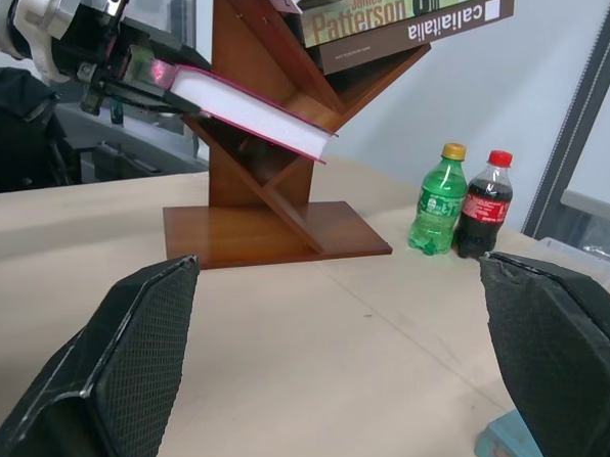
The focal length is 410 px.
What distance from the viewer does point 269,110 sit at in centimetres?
39.1

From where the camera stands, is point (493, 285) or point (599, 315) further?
point (493, 285)

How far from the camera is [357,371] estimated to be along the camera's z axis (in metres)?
0.367

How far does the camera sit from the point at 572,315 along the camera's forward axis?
0.068 meters

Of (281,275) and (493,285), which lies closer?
(493,285)

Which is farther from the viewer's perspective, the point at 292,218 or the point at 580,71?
the point at 580,71

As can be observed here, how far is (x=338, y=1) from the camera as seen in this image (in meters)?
0.385

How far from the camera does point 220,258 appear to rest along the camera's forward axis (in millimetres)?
495

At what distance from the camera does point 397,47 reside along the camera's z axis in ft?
1.409

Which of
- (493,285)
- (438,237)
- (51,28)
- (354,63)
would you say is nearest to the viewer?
(493,285)

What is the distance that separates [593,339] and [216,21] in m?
0.546

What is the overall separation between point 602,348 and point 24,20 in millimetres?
343

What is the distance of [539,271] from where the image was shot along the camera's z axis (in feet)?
0.261

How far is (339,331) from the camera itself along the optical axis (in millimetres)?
412

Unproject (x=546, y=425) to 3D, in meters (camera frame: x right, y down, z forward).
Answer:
(0.044, 0.036, 0.074)

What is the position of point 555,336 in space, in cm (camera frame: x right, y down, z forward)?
(4.4, 1.9, 7.1)

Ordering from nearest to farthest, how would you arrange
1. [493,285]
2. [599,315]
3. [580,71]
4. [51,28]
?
[599,315]
[493,285]
[51,28]
[580,71]

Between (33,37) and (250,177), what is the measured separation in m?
0.244

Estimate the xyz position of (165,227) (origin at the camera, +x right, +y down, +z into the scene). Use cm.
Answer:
(-18.9, -0.1, 54.6)

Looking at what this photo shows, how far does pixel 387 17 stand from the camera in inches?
15.95

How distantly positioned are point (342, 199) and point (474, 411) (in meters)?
0.436

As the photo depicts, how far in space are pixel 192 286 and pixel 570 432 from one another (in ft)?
0.264

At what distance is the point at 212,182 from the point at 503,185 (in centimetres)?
41.1
